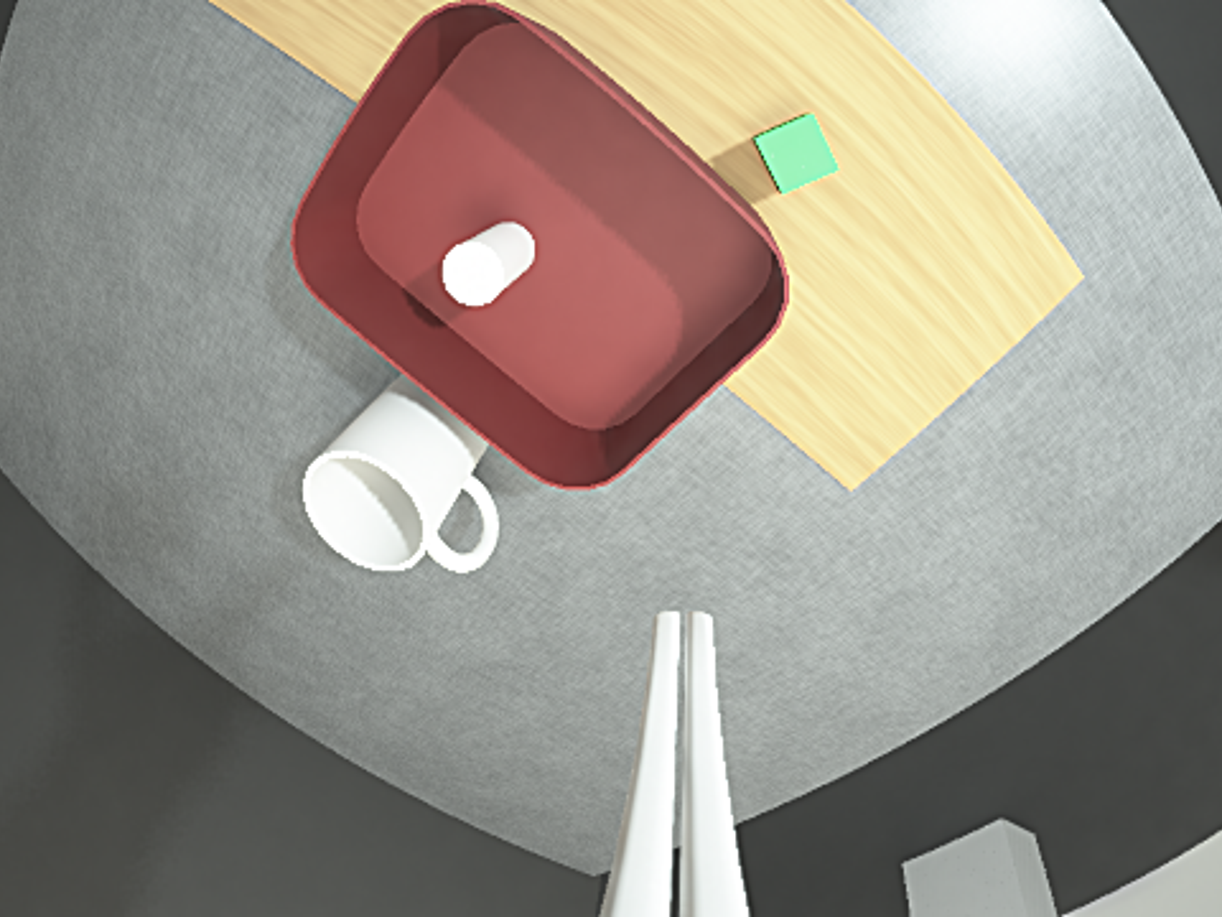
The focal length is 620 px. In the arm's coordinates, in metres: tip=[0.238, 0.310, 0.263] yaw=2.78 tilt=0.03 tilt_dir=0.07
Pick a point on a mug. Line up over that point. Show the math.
Mug: pixel (378, 503)
Spot straight below the gripper: (706, 256)
Error right in the image ≈ -0.188 m
Error up in the image ≈ -0.131 m
Image right, in the arm's axes = (cos(yaw), sin(yaw)) = (cos(2.78), sin(2.78)) = (-0.935, 0.354)
Image up, in the arm's axes = (-sin(yaw), cos(yaw)) = (-0.354, -0.935)
Move = error right * image right + error up * image up = -0.188 * (-0.935, 0.354) + (-0.131) * (-0.354, -0.935) = (0.222, 0.056) m
New position = tip + move = (0.238, 0.310) + (0.222, 0.056) = (0.460, 0.366) m
Distance to move = sqrt(0.222^2 + 0.056^2) = 0.229 m
Lined up before moving (within 0.02 m)? 0.229 >= 0.02, so no
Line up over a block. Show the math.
Block: pixel (795, 154)
Spot straight below the gripper: (706, 256)
Error right in the image ≈ 0.040 m
Error up in the image ≈ 0.059 m
Image right, in the arm's axes = (cos(yaw), sin(yaw)) = (cos(2.78), sin(2.78)) = (-0.935, 0.354)
Image up, in the arm's axes = (-sin(yaw), cos(yaw)) = (-0.354, -0.935)
Move = error right * image right + error up * image up = 0.040 * (-0.935, 0.354) + 0.059 * (-0.354, -0.935) = (-0.058, -0.041) m
New position = tip + move = (0.238, 0.310) + (-0.058, -0.041) = (0.180, 0.269) m
Distance to move = sqrt((-0.058)^2 + (-0.041)^2) = 0.071 m
Lined up before moving (within 0.02 m)? 0.071 >= 0.02, so no
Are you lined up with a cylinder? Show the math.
Cylinder: pixel (487, 263)
Spot straight below the gripper: (706, 256)
Error right in the image ≈ -0.099 m
Error up in the image ≈ 0.008 m
Image right, in the arm's axes = (cos(yaw), sin(yaw)) = (cos(2.78), sin(2.78)) = (-0.935, 0.354)
Image up, in the arm's axes = (-sin(yaw), cos(yaw)) = (-0.354, -0.935)
Move = error right * image right + error up * image up = -0.099 * (-0.935, 0.354) + 0.008 * (-0.354, -0.935) = (0.090, -0.043) m
New position = tip + move = (0.238, 0.310) + (0.090, -0.043) = (0.328, 0.267) m
Distance to move = sqrt(0.090^2 + (-0.043)^2) = 0.100 m
Lined up (within 0.02 m)? 0.100 >= 0.02, so no
